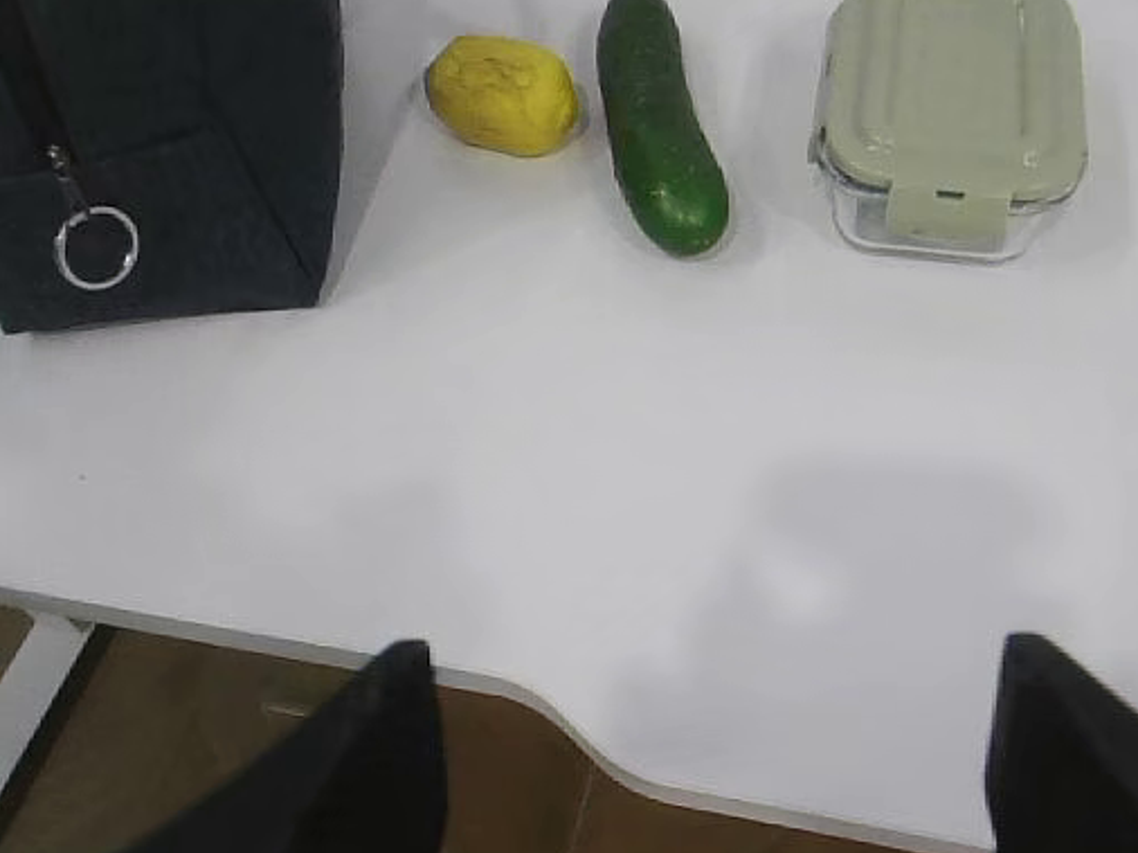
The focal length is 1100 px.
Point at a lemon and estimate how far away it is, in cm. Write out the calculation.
Location: (504, 93)
Endpoints: (425, 78), (577, 109)
Span in the image = √((577 − 425)² + (109 − 78)²) = 155 px
True span ≈ 6.7 cm
Distance = focal length × true span ÷ span in the image = 1100 × 6.7 ÷ 155 = 47.5 cm
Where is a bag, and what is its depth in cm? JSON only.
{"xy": [169, 111], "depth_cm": 36.5}
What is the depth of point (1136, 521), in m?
0.403
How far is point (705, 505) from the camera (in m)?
0.402
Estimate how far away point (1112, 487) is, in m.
0.411
